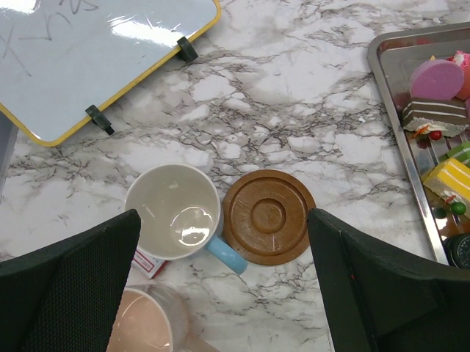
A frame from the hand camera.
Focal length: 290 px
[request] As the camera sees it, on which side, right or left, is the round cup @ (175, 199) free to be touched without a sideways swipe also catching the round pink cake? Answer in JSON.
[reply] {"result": "left"}
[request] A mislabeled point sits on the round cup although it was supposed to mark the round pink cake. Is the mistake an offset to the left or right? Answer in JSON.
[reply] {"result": "left"}
